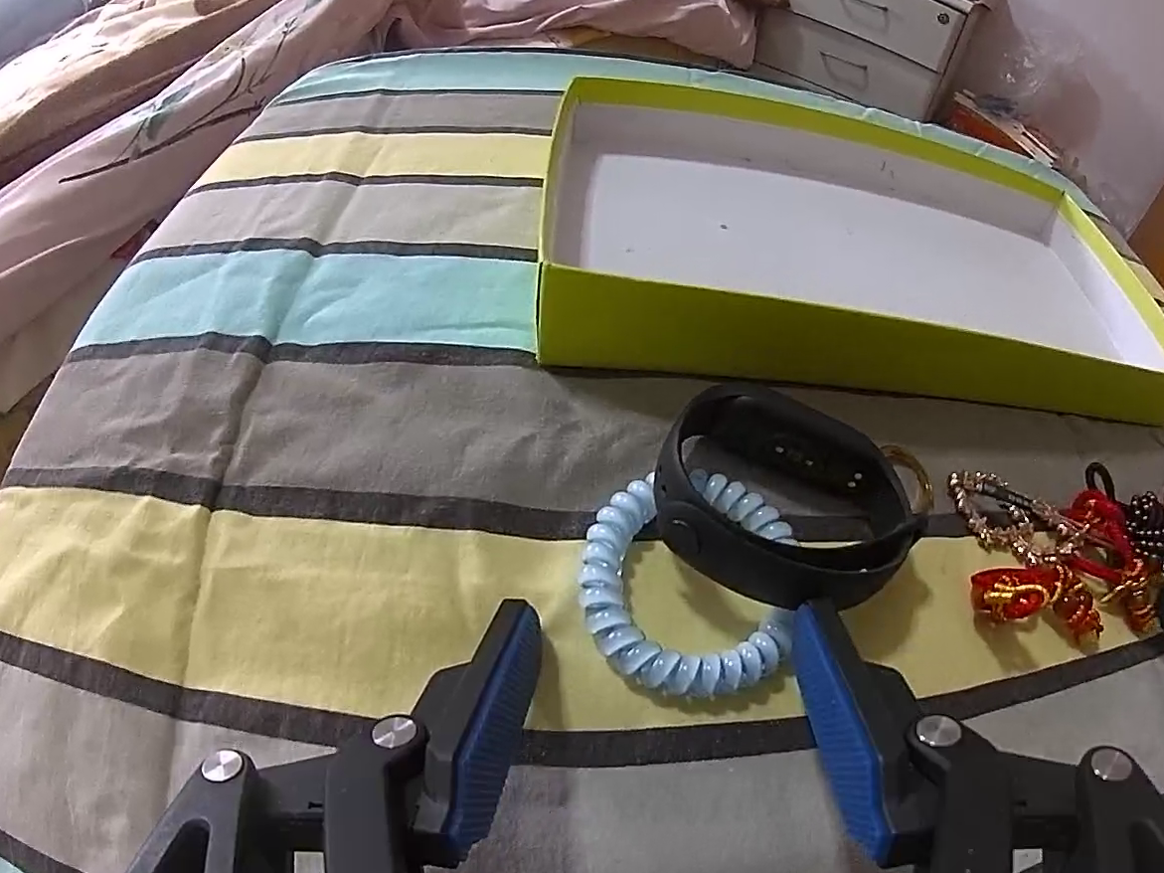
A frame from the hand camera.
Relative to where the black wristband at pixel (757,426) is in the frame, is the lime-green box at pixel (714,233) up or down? Up
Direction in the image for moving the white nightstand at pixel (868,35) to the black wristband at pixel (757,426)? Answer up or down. Down
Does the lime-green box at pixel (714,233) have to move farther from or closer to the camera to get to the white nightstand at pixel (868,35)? Farther
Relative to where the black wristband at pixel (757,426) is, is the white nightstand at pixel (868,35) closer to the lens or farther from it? Farther
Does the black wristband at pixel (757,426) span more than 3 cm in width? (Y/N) Y
